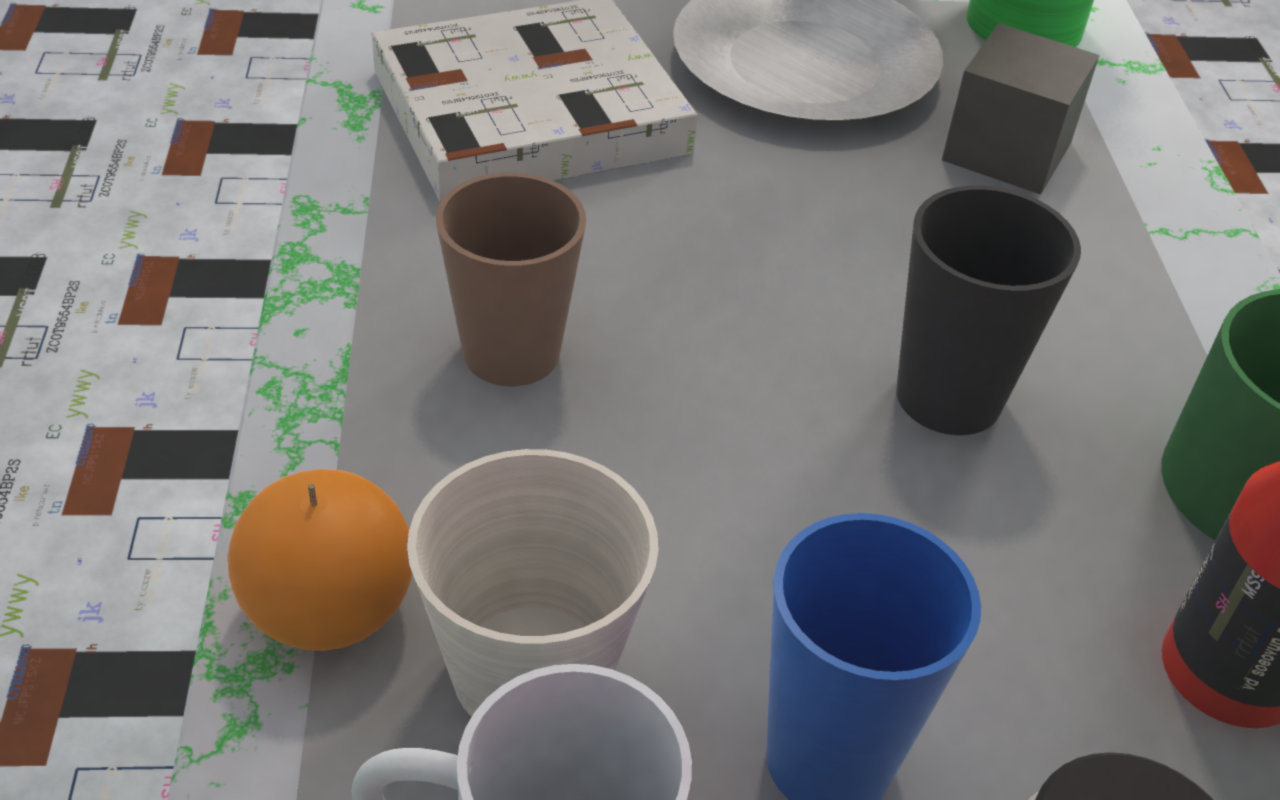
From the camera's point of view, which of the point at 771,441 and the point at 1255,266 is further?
the point at 1255,266

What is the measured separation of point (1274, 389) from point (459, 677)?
0.405 metres

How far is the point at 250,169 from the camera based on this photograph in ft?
6.102

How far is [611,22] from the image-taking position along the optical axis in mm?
868

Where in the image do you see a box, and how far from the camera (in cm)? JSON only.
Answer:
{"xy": [532, 94], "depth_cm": 80.9}

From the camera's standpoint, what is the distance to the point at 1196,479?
2.096 feet

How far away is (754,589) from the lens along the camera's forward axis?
60.8 cm

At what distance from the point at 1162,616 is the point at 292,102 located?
63.02 inches

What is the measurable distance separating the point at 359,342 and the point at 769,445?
0.663 ft

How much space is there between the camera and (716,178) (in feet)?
2.658

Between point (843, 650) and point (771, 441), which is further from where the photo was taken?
point (771, 441)

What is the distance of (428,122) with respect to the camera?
78.4 centimetres

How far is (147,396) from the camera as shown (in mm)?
1567

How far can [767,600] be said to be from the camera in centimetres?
60.5

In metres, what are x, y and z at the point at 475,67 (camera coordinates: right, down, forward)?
(-0.093, -0.188, 0.825)

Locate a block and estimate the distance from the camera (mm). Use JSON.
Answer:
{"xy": [1019, 107], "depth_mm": 791}

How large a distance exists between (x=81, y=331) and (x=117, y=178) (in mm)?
285

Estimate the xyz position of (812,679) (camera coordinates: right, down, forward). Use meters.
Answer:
(0.056, 0.090, 0.472)

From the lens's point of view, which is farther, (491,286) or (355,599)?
(491,286)
